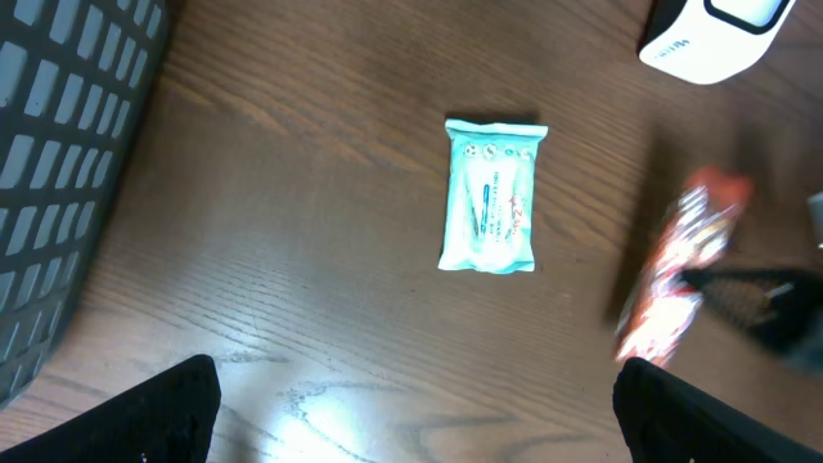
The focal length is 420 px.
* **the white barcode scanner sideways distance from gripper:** 25.1 cm to the right
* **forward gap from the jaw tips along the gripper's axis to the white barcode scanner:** 31.7 cm
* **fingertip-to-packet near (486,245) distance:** 27.3 cm
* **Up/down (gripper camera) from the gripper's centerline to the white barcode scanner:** Up
